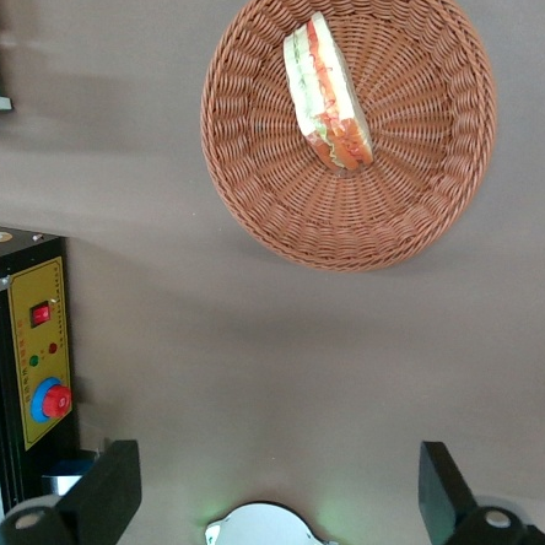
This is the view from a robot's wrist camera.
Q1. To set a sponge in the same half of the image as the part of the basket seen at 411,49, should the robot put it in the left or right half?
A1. right

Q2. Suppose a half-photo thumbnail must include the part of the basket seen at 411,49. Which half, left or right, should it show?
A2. right

